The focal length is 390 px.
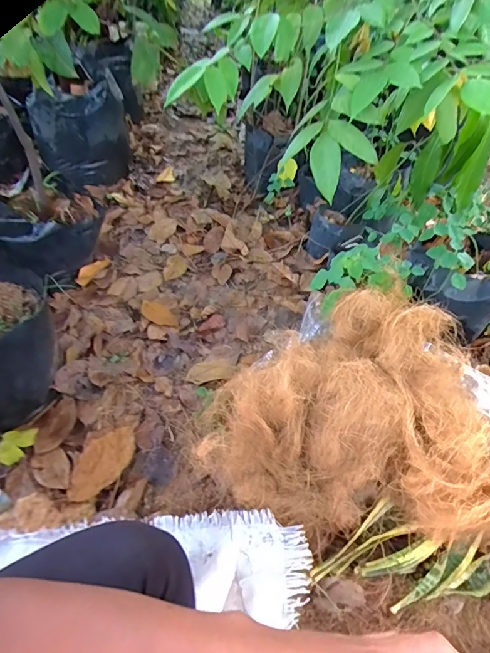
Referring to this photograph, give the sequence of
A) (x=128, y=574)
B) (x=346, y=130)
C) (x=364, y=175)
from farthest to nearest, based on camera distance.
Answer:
(x=364, y=175) > (x=346, y=130) > (x=128, y=574)

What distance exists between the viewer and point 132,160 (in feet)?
4.277

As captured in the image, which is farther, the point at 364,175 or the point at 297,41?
the point at 364,175

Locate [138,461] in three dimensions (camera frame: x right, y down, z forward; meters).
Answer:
(-0.176, 0.224, 0.648)

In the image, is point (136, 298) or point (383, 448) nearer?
point (383, 448)

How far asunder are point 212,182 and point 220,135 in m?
0.397

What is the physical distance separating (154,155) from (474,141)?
3.440 ft

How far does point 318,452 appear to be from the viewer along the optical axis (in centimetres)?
56.6

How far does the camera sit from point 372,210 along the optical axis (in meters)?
0.841

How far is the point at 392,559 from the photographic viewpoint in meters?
0.524

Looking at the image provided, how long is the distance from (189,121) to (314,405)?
1532mm

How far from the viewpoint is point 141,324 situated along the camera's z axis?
2.708 ft

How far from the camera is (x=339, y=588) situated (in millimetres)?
509

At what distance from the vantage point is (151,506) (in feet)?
1.975

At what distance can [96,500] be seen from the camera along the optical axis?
1.962 ft

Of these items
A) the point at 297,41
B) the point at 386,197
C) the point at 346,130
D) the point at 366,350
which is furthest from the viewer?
the point at 386,197

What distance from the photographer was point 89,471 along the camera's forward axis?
2.051 ft

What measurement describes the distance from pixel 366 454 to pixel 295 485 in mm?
114

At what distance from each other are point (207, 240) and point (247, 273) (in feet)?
0.530

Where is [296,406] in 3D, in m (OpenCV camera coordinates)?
(0.075, 0.118, 0.575)

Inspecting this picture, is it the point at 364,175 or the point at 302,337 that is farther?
the point at 364,175

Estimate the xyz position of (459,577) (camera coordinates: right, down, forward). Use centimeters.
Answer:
(28.0, 32.7, 51.0)

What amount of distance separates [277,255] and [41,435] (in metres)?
0.663
